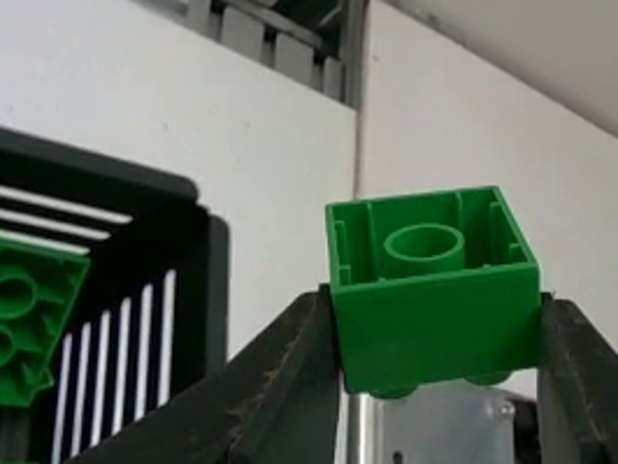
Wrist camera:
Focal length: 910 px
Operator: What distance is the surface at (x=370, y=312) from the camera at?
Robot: Roughly 5.4 in from the viewpoint.
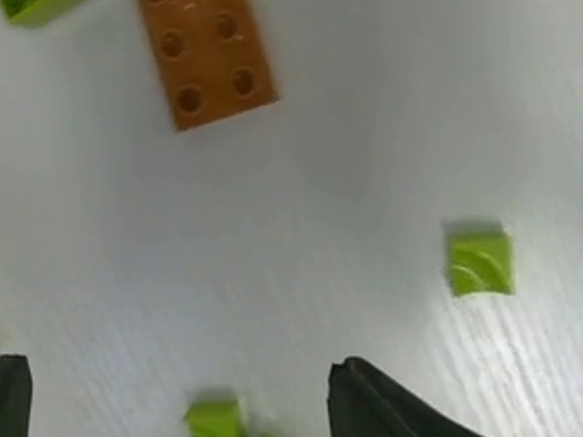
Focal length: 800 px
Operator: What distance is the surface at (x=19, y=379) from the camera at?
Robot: Roughly 5.4 in from the viewpoint.
